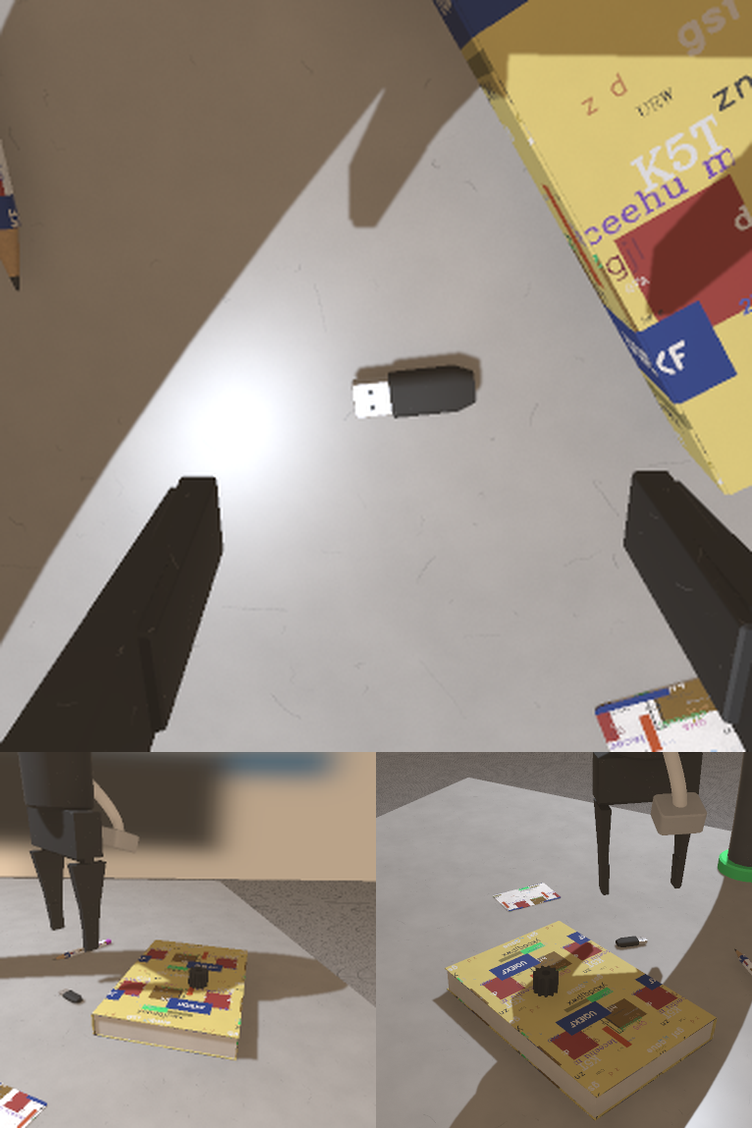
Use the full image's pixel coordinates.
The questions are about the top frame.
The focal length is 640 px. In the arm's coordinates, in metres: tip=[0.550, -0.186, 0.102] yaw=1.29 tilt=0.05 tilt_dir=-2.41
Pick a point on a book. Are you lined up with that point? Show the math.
Book: at (751, 69)
Where the gripper would land: (412, 354)
Error right in the picture: about 0.081 m
Error up in the picture: about 0.085 m
Picture right, in the arm's axes = (cos(yaw), sin(yaw)) = (cos(1.29), sin(1.29)) = (0.277, 0.961)
Picture up, in the arm's axes = (-sin(yaw), cos(yaw)) = (-0.961, 0.277)
Move = error right * picture right + error up * picture up = 0.081 * (0.277, 0.961) + 0.085 * (-0.961, 0.277) = (-0.059, 0.101) m
Target = tip + move = (0.550, -0.186) + (-0.059, 0.101) = (0.491, -0.085) m
Distance to move = sqrt((-0.059)^2 + 0.101^2) = 0.117 m
Lined up (within 0.02 m)? 0.117 >= 0.02, so no
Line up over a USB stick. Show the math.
USB stick: at (415, 393)
Where the gripper would land: (412, 354)
Error right in the picture: about 0.000 m
Error up in the picture: about -0.010 m
Picture right, in the arm's axes = (cos(yaw), sin(yaw)) = (cos(1.29), sin(1.29)) = (0.277, 0.961)
Picture up, in the arm's axes = (-sin(yaw), cos(yaw)) = (-0.961, 0.277)
Move = error right * picture right + error up * picture up = 0.000 * (0.277, 0.961) + (-0.010) * (-0.961, 0.277) = (0.010, -0.003) m
Target = tip + move = (0.550, -0.186) + (0.010, -0.003) = (0.560, -0.189) m
Distance to move = sqrt(0.010^2 + (-0.003)^2) = 0.010 m
Lined up before moving (within 0.02 m)? 0.010 < 0.02, so yes
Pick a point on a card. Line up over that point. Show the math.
Card: at (673, 741)
Where the gripper would land: (412, 354)
Error right in the picture: about 0.102 m
Error up in the picture: about -0.161 m
Picture right, in the arm's axes = (cos(yaw), sin(yaw)) = (cos(1.29), sin(1.29)) = (0.277, 0.961)
Picture up, in the arm's axes = (-sin(yaw), cos(yaw)) = (-0.961, 0.277)
Move = error right * picture right + error up * picture up = 0.102 * (0.277, 0.961) + (-0.161) * (-0.961, 0.277) = (0.183, 0.053) m
Target = tip + move = (0.550, -0.186) + (0.183, 0.053) = (0.733, -0.133) m
Distance to move = sqrt(0.183^2 + 0.053^2) = 0.191 m
Lined up before moving (within 0.02 m)? 0.191 >= 0.02, so no
